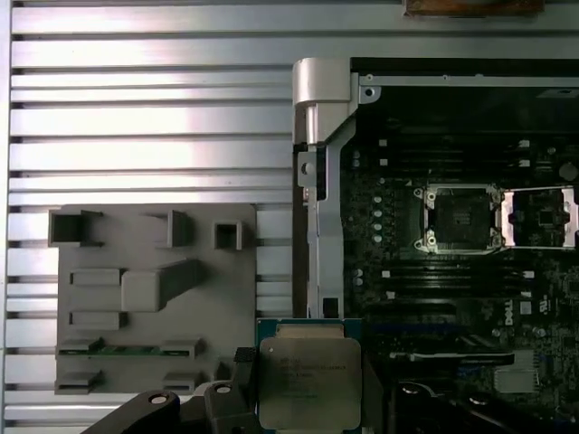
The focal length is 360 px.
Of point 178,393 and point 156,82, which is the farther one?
point 156,82

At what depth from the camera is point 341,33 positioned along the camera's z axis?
41.2cm

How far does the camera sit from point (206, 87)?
410 millimetres

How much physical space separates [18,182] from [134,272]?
261mm

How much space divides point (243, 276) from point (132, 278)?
0.154 meters

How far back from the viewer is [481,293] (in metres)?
0.379

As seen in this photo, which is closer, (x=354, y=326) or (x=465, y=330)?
(x=354, y=326)

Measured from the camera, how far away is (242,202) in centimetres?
40.0

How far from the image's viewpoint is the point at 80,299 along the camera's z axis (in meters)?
0.392

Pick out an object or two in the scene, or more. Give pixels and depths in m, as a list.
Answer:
- grey fixture block (154, 288): 0.255 m
- slatted metal table (145, 118): 0.409 m
- cpu (302, 382): 0.147 m
- open computer case (311, 180): 0.249 m

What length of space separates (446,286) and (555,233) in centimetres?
12.8

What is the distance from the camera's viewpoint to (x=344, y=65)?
0.770 ft

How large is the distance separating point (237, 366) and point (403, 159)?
31.2 centimetres

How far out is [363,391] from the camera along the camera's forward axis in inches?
5.81

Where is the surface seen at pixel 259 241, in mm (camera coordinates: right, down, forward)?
(-32, 24, 404)

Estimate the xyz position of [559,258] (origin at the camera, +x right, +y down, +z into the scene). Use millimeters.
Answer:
(292, 40, 381)

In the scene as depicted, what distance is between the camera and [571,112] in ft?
0.991

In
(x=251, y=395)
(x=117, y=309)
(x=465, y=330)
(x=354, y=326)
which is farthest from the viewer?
(x=117, y=309)
